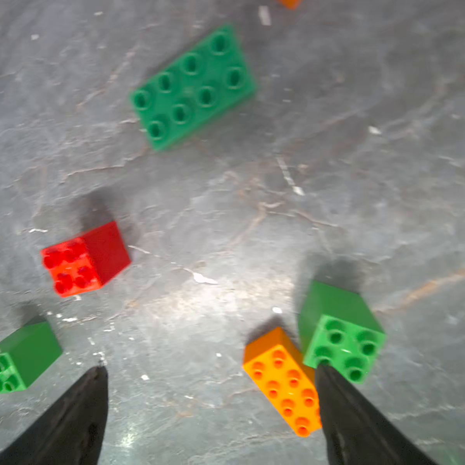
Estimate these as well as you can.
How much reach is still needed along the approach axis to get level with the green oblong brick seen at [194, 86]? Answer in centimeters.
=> 9.1 cm
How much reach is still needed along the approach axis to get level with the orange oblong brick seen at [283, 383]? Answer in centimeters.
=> 5.1 cm
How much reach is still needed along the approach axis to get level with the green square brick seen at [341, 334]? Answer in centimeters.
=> 3.6 cm
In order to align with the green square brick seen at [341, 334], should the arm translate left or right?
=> right
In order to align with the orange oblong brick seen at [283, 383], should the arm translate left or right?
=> right
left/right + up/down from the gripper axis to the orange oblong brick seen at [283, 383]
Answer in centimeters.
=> right 4.6 cm, down 7.4 cm
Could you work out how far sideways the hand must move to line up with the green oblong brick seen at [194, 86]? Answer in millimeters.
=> left 11 mm
